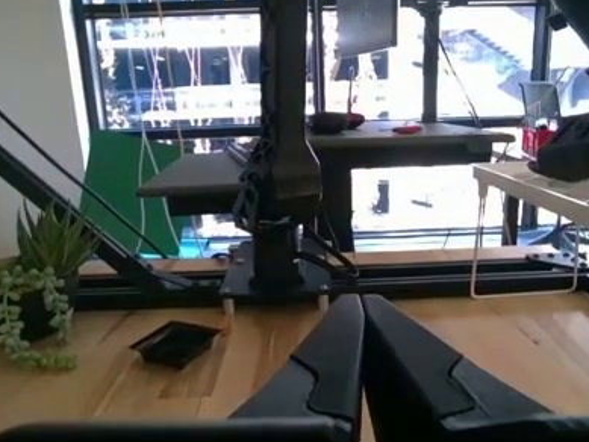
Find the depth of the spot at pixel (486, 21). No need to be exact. Approximately 3.2 m.
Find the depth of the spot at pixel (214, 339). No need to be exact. Approximately 0.5 m.
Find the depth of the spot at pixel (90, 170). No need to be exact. Approximately 2.7 m.
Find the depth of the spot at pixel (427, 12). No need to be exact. Approximately 1.3 m.
